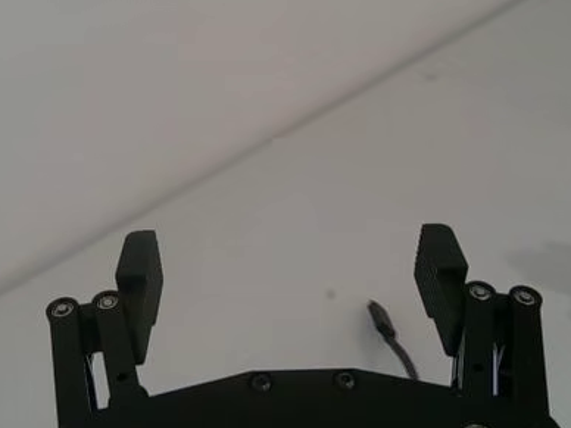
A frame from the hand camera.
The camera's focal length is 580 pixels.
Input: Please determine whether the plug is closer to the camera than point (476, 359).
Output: no
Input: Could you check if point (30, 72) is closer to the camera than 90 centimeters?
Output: yes
